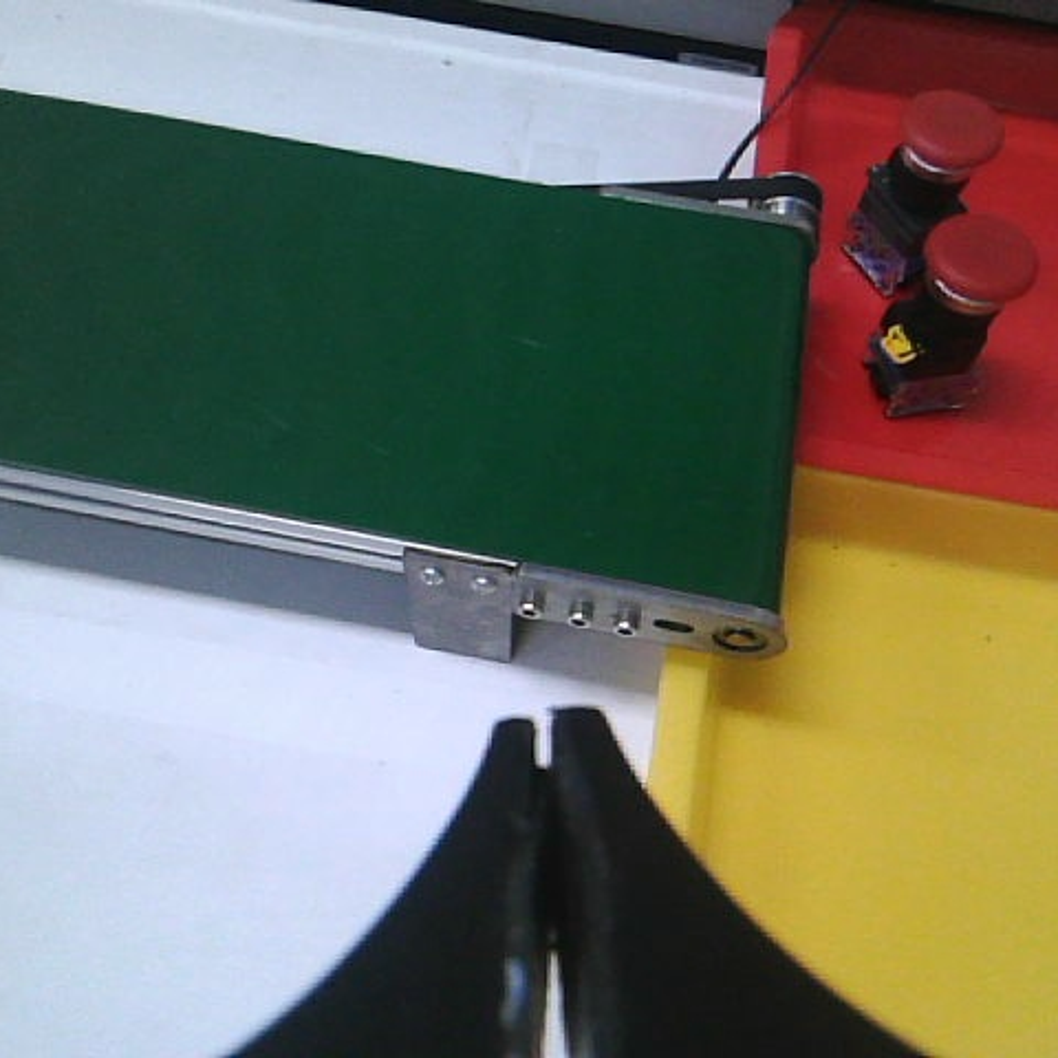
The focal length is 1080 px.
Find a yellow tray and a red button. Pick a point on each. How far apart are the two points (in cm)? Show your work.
Yellow tray: at (975, 799), depth ≈ 35.6 cm
Red button: at (951, 126), depth ≈ 40.4 cm
Offset across the image ≈ 23.6 cm
Depth offset = 40.4 − 35.6 = 4.8 cm
Straight-line distance = √(offset across the image² + depth offset²) = √(23.6² + 4.8²) = 24.1 cm
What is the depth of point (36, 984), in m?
0.319
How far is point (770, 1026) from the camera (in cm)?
6.2
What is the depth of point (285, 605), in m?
0.382
